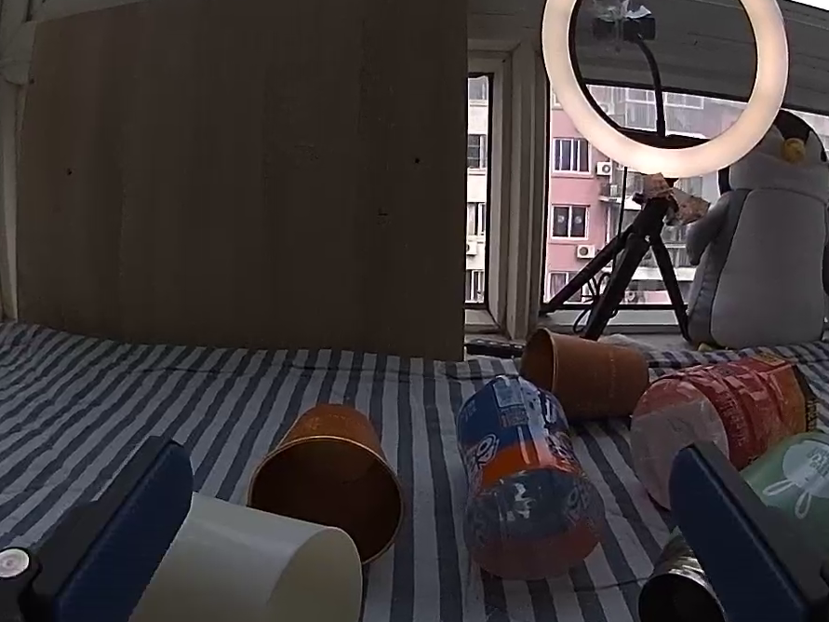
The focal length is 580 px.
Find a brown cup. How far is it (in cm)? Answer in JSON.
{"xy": [598, 380], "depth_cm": 38.9}
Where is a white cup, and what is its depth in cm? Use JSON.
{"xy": [251, 602], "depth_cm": 14.4}
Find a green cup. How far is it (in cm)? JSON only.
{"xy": [809, 477], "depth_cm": 18.9}
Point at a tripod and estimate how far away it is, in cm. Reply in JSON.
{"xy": [645, 233], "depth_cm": 56.0}
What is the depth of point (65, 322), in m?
0.577
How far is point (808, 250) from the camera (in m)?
0.549
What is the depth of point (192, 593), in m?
0.149
